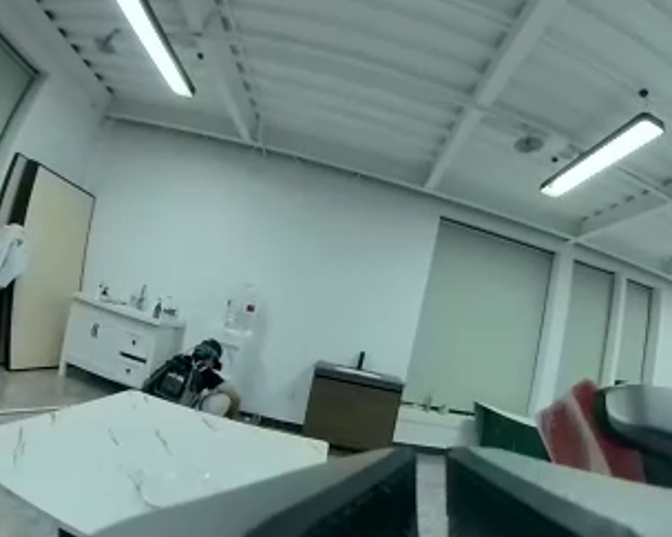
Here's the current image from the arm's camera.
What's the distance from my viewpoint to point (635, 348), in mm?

Maybe 3276 mm.

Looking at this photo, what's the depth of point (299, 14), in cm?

Looks like 199.4 cm.

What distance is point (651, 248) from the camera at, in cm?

Approximately 304.8 cm.

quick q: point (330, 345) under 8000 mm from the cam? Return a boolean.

True

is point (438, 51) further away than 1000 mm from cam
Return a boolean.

True

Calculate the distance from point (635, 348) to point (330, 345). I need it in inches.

160.6 in or so.

